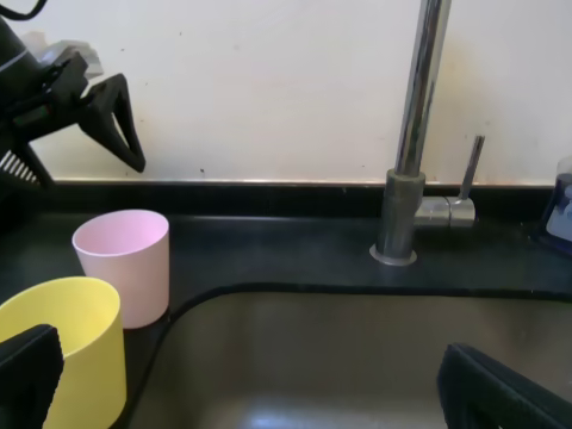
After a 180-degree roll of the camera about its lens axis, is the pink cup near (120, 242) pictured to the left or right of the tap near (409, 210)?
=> right
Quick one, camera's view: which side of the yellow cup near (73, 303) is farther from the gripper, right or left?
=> left
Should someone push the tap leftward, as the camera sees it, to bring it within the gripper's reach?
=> yes
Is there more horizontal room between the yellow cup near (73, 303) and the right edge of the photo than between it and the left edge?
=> yes
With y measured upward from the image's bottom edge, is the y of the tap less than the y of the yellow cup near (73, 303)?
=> no
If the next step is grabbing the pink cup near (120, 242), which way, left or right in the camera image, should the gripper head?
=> left
